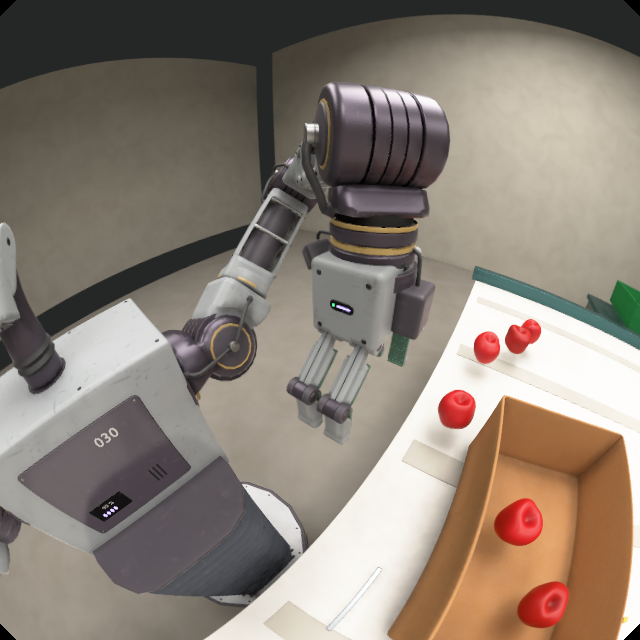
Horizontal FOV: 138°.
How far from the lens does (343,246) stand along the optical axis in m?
0.168

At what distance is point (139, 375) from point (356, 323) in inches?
9.59

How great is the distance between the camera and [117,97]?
2.499 m

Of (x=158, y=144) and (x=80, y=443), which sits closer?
(x=80, y=443)

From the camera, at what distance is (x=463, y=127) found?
2670mm

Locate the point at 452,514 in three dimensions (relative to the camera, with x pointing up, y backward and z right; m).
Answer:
(-0.425, -0.420, 0.289)

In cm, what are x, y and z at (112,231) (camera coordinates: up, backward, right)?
(162.2, -364.2, -380.3)

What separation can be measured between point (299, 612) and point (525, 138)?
14.779 feet

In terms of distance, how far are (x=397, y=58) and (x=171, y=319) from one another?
193.95 inches

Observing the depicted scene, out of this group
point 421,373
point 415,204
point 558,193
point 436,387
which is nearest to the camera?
point 415,204

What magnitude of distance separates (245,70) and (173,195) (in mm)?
3542

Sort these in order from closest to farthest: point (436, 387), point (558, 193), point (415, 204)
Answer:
1. point (415, 204)
2. point (436, 387)
3. point (558, 193)

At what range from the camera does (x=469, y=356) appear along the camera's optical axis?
36.15 inches

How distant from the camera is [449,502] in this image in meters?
0.483

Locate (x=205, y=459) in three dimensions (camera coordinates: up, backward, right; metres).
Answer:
(-0.232, -0.372, -0.191)

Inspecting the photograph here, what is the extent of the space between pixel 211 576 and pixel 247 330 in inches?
18.60

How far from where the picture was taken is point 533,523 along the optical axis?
0.283 metres

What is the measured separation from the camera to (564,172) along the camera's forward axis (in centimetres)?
204.5

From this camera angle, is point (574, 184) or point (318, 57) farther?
point (318, 57)

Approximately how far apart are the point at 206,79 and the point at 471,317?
641.3cm

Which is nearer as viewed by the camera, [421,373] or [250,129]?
[421,373]

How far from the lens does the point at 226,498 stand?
1.094 feet

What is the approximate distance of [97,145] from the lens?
8.884 feet
